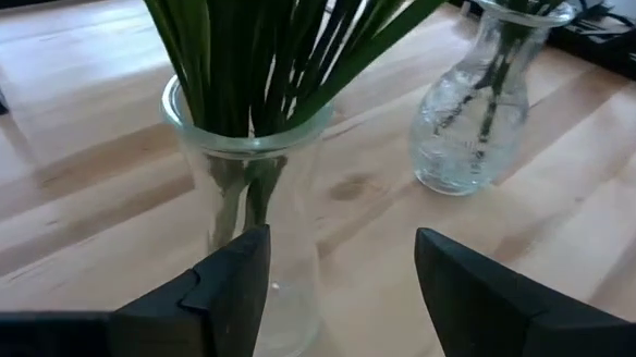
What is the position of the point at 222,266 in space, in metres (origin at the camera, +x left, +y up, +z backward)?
(0.020, -0.019, -0.075)

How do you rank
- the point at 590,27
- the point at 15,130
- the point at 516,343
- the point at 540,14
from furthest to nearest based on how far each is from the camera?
the point at 590,27, the point at 15,130, the point at 540,14, the point at 516,343

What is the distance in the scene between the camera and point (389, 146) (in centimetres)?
30.9

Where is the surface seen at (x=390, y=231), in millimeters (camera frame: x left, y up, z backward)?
(-50, -37, -245)

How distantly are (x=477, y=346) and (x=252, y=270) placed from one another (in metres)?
0.051

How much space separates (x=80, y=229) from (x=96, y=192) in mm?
32

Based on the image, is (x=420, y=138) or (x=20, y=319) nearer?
(x=20, y=319)

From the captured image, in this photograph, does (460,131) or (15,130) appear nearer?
(460,131)

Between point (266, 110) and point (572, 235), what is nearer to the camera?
point (266, 110)

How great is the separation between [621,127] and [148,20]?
1.802 feet

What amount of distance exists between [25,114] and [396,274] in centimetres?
33.2

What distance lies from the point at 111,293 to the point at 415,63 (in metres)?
0.378

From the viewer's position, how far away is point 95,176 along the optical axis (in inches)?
10.16

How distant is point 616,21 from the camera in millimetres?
547

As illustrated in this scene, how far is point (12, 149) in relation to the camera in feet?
0.887

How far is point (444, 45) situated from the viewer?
460mm

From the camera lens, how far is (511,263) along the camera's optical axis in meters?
0.234

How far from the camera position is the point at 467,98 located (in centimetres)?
23.0

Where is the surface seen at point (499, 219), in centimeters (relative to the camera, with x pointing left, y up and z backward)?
(-13.4, -3.0, -26.0)

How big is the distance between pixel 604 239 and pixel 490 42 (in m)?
0.171

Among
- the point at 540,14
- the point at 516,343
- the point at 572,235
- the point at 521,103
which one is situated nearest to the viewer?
the point at 516,343

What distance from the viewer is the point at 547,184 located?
29.1cm

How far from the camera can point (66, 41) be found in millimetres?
390
